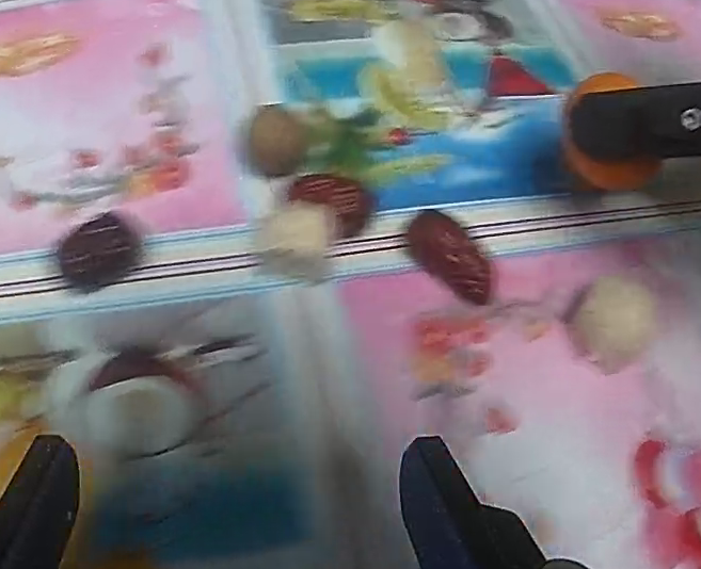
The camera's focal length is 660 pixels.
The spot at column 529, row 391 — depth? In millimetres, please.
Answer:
It's about 180 millimetres away.
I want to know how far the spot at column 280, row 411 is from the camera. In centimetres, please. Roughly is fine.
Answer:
That's 17 centimetres.
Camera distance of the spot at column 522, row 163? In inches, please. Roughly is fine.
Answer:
About 9 inches.
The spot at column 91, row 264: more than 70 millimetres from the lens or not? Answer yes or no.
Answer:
yes
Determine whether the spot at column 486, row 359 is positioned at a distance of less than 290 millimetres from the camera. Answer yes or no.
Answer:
yes
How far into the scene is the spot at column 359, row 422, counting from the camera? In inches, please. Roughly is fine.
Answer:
That's 7 inches.
